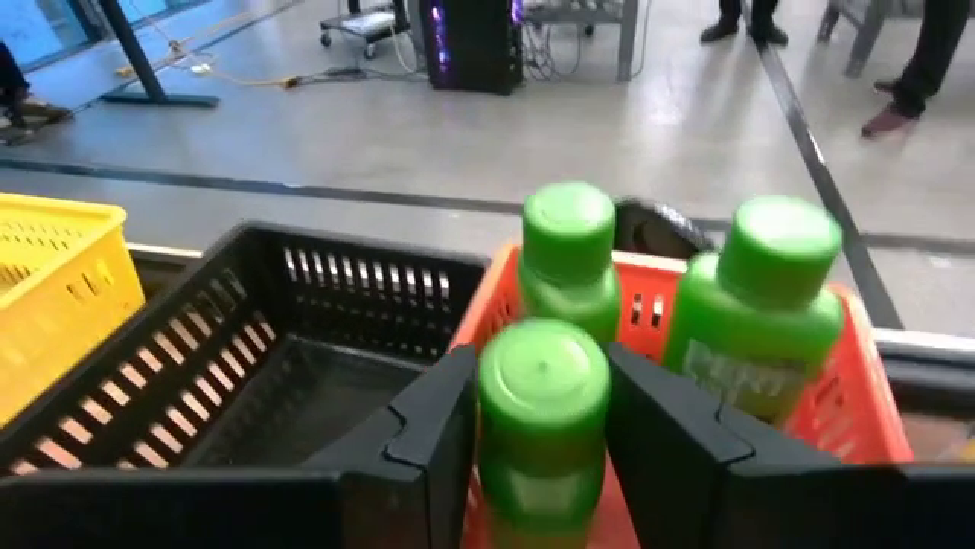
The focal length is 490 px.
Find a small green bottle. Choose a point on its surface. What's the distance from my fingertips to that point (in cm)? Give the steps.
Where the fingertips would meet: at (543, 358), depth ≈ 10.9 cm
Small green bottle: at (543, 378), depth ≈ 8.8 cm
Forward = object depth - fingertip depth = 8.8 - 10.9 = -2.1 cm
Right of the fingertips ≈ -0.2 cm
Down from the fingertips ≈ 0.0 cm
Distance = √(forward² + right² + down²) = √((-2.1)² + (-0.2)² + 0.0²) = 2.1 cm
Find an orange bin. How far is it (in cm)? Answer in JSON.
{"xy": [844, 420], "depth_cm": 13.1}
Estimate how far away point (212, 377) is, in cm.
18.6
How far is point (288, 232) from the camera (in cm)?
19.5
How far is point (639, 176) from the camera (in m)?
1.883
